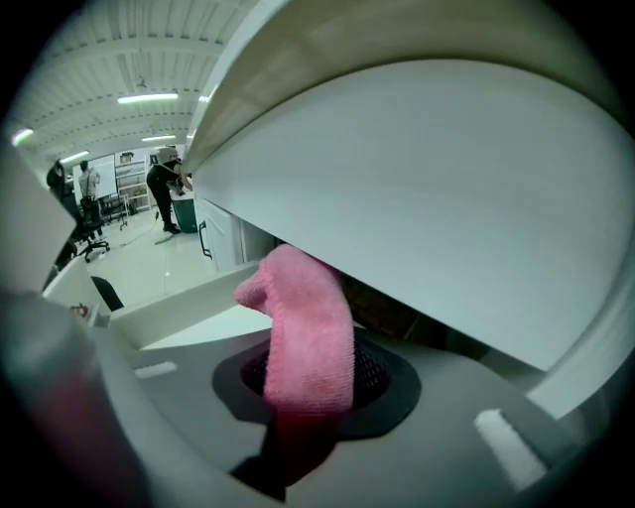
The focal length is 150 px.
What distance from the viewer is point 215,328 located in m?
0.17

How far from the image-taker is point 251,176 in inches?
4.45

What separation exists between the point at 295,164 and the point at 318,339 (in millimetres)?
94

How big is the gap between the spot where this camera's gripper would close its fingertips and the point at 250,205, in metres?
0.11

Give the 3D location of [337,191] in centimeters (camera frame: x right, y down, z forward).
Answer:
(0.8, -2.6, 6.2)

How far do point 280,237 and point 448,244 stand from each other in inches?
3.77

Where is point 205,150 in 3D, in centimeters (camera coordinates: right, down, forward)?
(-18.0, -16.2, 17.7)

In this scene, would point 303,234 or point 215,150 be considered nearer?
point 303,234

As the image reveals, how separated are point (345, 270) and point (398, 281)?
0.090 feet

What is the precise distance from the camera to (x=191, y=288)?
14.8cm

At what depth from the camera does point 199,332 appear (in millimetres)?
156

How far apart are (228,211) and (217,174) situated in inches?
2.64

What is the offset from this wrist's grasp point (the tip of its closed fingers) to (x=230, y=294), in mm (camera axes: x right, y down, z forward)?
(-119, 7, 86)

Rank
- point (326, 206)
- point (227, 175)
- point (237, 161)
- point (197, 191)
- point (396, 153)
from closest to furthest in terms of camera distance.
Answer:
1. point (396, 153)
2. point (326, 206)
3. point (237, 161)
4. point (227, 175)
5. point (197, 191)

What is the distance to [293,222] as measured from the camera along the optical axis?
3.51 inches

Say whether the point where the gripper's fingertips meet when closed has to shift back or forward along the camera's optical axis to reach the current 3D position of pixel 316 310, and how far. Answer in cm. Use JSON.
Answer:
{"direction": "back", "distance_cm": 2.8}

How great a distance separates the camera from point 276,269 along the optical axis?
0.10 meters

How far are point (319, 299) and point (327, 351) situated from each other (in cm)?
2.8

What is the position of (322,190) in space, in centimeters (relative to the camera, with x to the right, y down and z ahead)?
(0.2, -2.9, 6.7)

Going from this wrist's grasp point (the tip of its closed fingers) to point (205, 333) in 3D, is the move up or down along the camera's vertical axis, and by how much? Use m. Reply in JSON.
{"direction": "down", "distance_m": 0.057}

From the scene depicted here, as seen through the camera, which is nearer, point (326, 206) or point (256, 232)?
point (326, 206)

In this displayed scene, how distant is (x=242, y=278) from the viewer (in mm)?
198

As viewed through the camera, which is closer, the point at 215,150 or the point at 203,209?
the point at 215,150

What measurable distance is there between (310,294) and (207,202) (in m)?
0.35

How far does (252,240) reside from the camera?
0.708 feet

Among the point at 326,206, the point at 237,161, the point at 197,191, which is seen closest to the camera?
the point at 326,206

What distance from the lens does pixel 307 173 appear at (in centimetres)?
7.1
